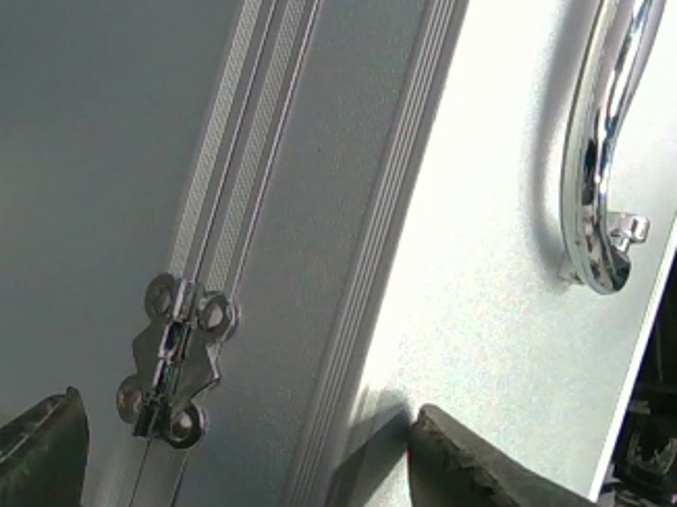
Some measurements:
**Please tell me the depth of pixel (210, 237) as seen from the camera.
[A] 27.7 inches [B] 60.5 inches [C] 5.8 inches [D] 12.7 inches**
C

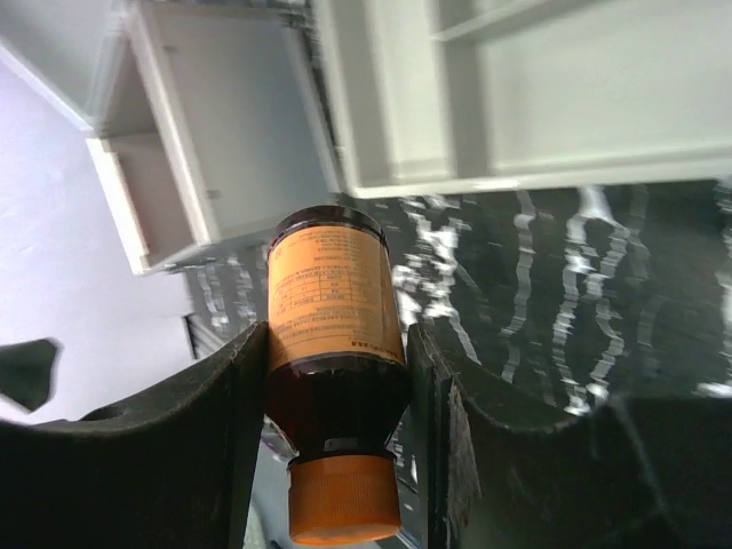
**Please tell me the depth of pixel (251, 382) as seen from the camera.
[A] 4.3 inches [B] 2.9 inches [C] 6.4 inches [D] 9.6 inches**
A

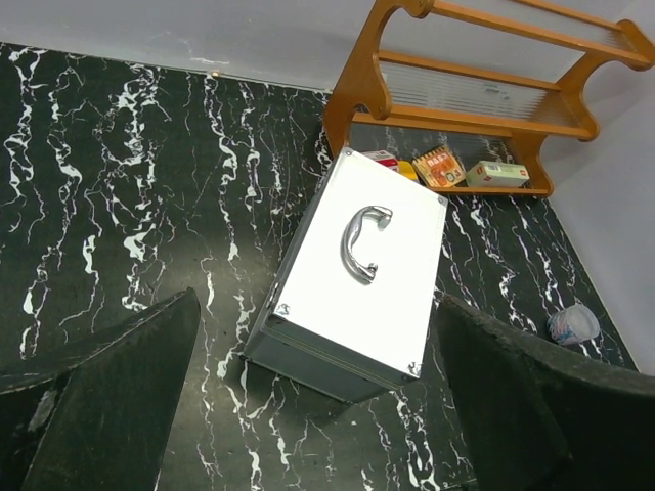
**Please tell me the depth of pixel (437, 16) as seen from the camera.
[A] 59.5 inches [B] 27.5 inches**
B

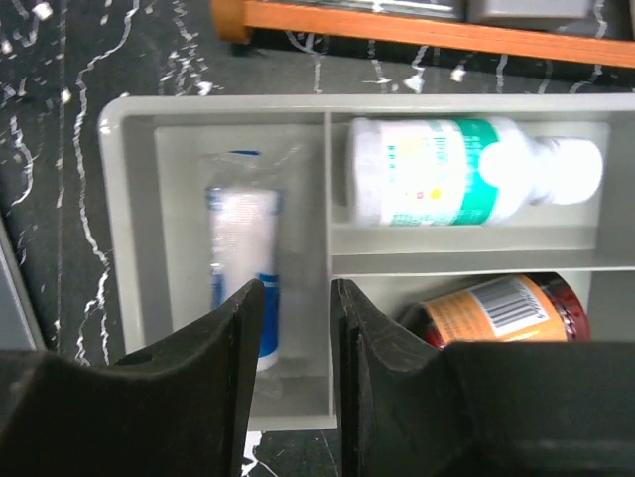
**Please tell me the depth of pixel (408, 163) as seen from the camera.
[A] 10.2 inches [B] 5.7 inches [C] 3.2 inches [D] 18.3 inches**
B

